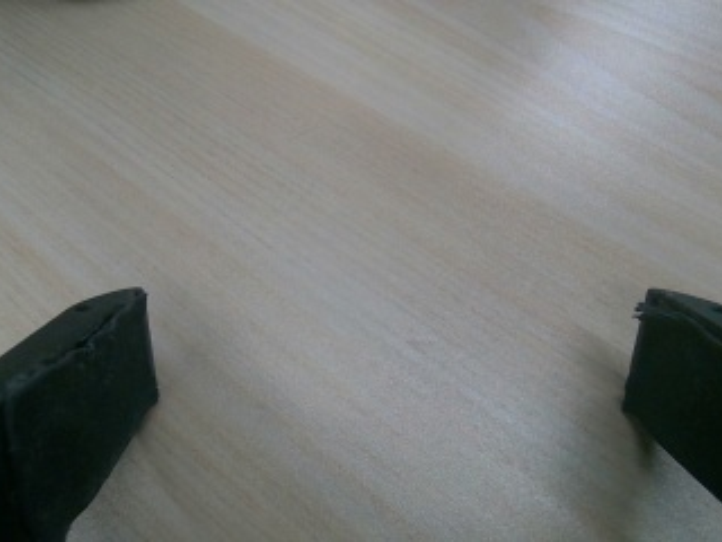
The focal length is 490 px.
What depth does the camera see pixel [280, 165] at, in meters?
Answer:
The depth is 0.128 m.
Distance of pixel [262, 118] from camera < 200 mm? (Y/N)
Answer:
Y
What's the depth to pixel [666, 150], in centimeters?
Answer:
I'd say 13.6 cm.
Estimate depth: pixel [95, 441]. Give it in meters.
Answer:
That's 0.070 m.
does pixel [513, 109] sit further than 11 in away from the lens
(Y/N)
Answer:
N
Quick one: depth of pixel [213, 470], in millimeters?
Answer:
It's roughly 98 mm from the lens.
